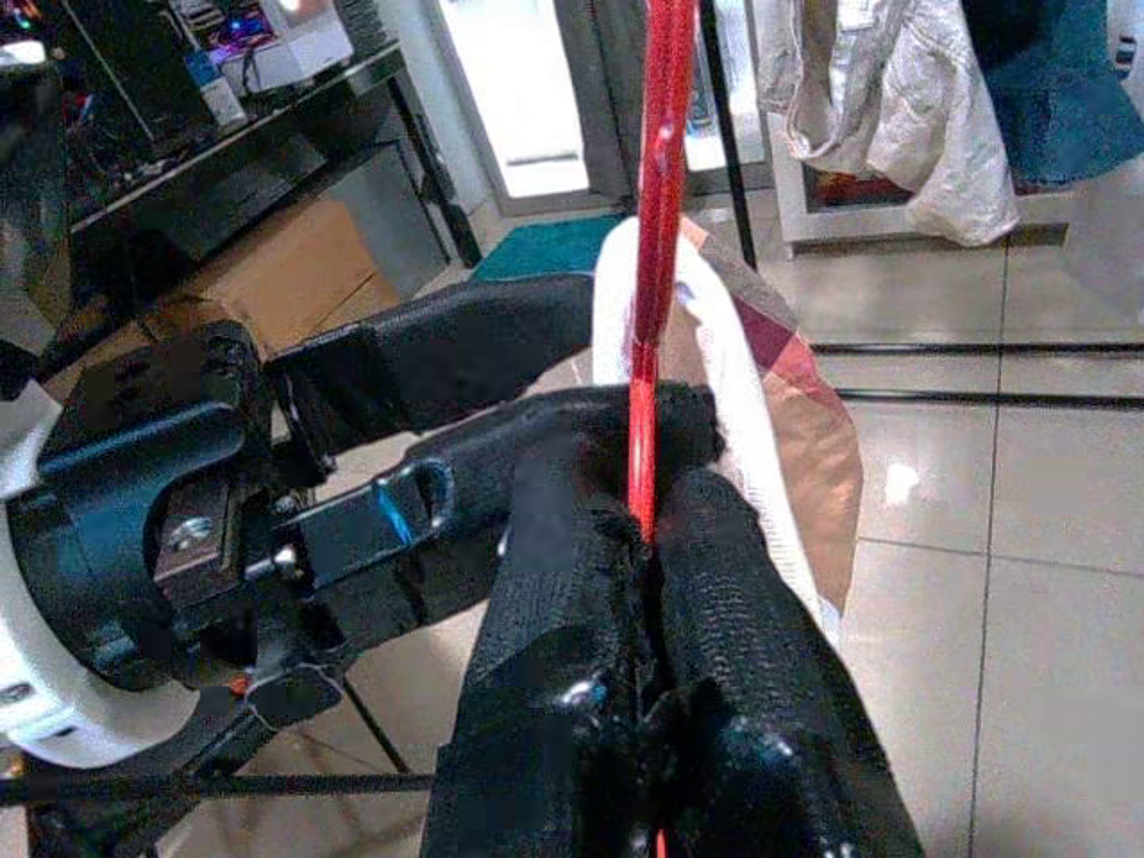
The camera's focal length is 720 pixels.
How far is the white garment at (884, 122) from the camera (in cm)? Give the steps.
Physical span ≈ 24.1 cm
Edges: (787, 122), (996, 122)
Span in the image = 996 - 787 = 209 px
Distance from the camera = focal length * physical span / span in the image = 720 * 24.1 / 209 = 83.0 cm
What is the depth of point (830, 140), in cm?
91.1
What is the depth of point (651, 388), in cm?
8.9
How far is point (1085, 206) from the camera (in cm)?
93.3
